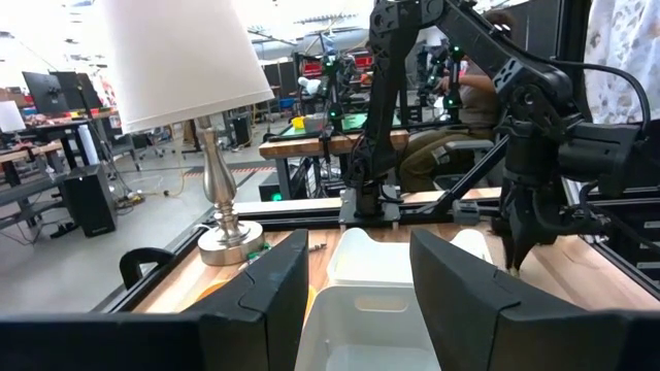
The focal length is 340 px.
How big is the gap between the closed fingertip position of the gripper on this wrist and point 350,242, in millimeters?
408

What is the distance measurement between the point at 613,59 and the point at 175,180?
15.093 feet

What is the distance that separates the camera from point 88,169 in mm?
3200

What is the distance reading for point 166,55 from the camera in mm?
466

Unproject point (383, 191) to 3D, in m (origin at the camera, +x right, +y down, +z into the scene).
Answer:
(0.114, 0.007, 0.749)

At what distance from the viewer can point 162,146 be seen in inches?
239.95

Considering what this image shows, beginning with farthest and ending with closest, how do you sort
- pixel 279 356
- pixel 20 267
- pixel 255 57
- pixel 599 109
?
pixel 20 267, pixel 599 109, pixel 255 57, pixel 279 356

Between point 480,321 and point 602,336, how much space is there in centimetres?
2.7

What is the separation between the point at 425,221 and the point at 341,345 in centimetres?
36.4

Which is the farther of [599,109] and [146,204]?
[146,204]

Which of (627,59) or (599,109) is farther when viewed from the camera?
(599,109)

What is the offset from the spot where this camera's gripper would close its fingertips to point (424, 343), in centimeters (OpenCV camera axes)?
(9.4, 15.7, 26.5)

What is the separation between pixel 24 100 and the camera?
12.155ft

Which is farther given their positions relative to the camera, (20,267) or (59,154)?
(59,154)

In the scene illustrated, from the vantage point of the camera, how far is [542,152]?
414 millimetres

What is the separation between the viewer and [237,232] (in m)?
0.653

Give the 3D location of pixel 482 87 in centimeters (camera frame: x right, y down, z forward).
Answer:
(78.8, -53.2, 174.5)

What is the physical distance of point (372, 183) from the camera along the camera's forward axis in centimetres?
68.8

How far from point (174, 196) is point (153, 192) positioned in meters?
0.352

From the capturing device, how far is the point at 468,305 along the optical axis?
7.0 cm

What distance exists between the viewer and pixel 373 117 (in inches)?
24.67

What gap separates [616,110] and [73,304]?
12.226 ft

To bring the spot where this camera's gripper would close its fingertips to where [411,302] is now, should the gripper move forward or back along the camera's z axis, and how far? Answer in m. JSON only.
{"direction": "forward", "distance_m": 0.255}

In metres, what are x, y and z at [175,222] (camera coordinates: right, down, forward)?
(-1.506, 0.326, 3.204)

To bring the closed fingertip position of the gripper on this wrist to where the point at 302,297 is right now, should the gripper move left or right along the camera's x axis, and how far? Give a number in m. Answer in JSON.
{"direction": "left", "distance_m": 0.018}

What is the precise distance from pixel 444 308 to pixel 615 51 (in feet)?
9.524

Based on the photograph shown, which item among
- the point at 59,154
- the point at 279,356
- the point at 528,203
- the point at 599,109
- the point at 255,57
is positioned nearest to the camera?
the point at 279,356
